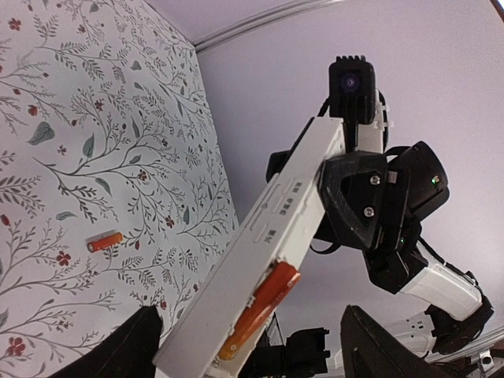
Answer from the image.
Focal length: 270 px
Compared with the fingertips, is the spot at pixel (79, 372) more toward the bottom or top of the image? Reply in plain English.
The spot at pixel (79, 372) is nearer the bottom of the image than the fingertips.
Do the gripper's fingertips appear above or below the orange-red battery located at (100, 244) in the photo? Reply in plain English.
In the photo, the gripper's fingertips are below the orange-red battery located at (100, 244).
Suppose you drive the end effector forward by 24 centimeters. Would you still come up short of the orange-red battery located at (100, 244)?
no
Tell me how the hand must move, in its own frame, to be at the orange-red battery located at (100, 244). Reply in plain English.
The hand-frame displacement from the fingertips to the orange-red battery located at (100, 244) is 14.2 centimeters left, 5.8 centimeters down and 11.7 centimeters forward.
